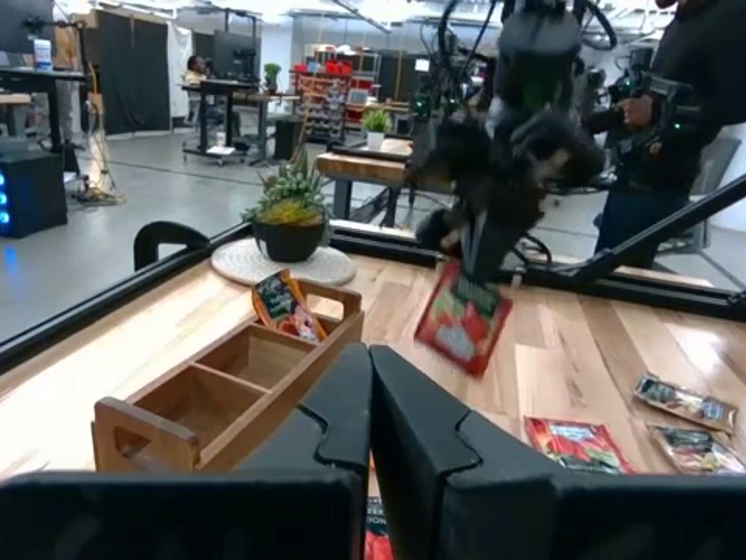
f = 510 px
### Check whether the tray at <237, 388> sits less than 100 mm away from the jaw tips.
No

